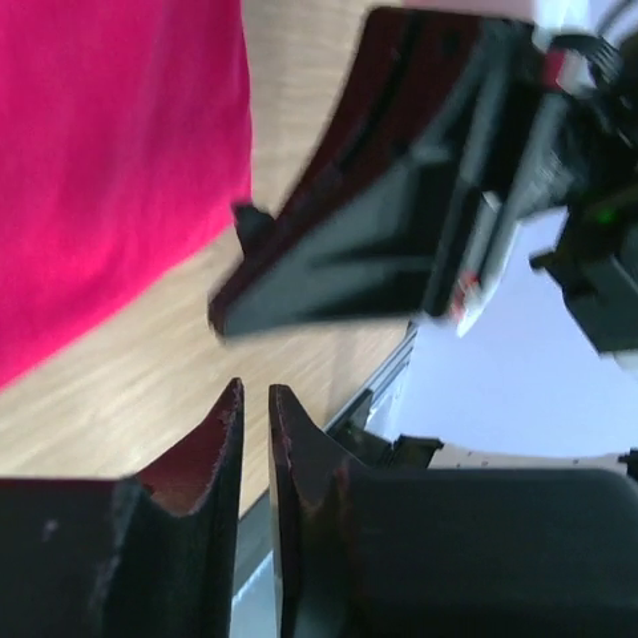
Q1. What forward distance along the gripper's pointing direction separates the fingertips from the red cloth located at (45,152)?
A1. I'd say 7.8 cm.

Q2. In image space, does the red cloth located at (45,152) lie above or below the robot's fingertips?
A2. The red cloth located at (45,152) appears above the robot's fingertips in the image.

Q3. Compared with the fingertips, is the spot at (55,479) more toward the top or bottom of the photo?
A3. The spot at (55,479) is closer to the bottom edge than the fingertips.

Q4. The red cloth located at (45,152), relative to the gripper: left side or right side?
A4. Left, no doubt.

